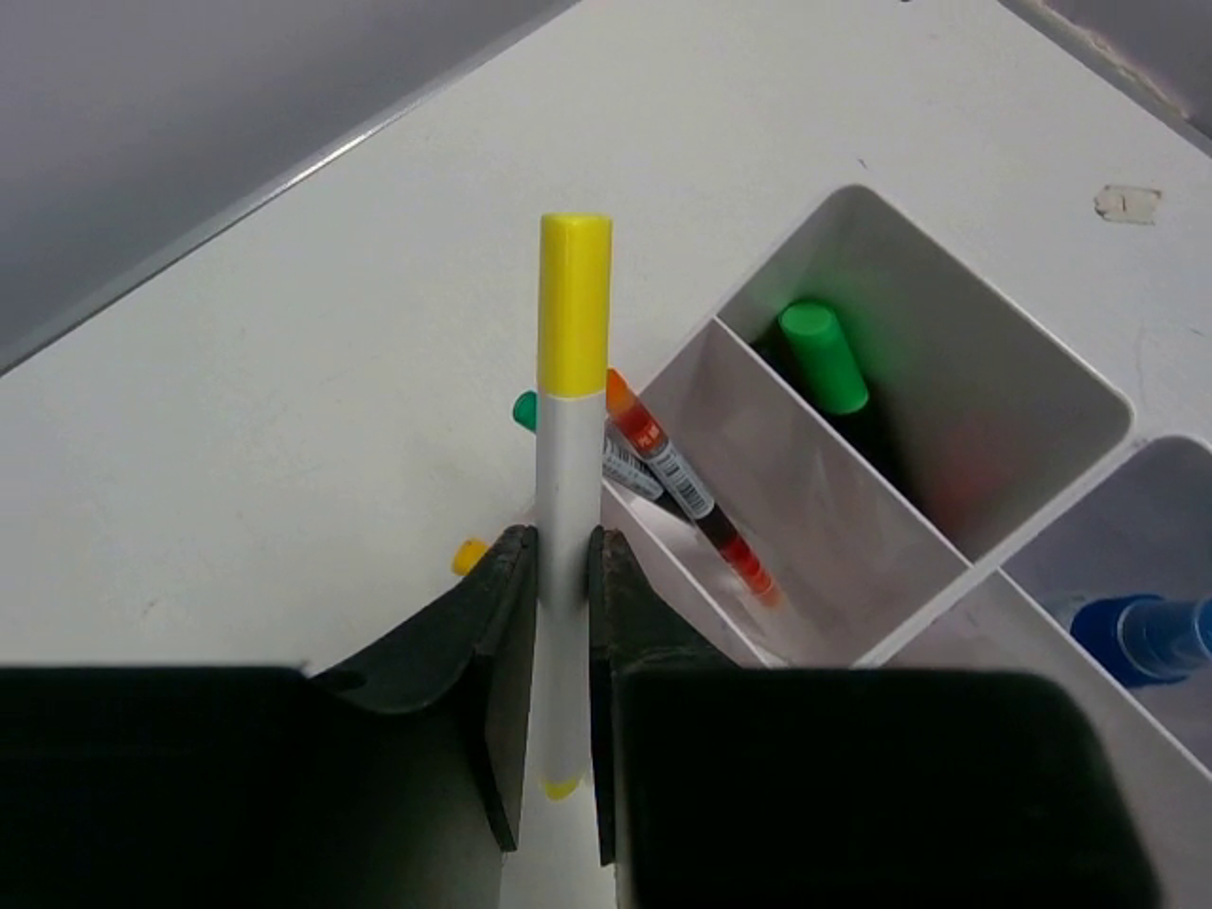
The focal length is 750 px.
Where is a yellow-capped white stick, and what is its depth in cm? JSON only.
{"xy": [574, 260], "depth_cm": 12.4}
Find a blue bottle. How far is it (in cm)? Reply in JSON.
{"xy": [1150, 639], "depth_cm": 17.5}
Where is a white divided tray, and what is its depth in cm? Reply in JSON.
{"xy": [998, 417], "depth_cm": 21.0}
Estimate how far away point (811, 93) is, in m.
0.372
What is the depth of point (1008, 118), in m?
0.364
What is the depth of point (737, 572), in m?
0.250
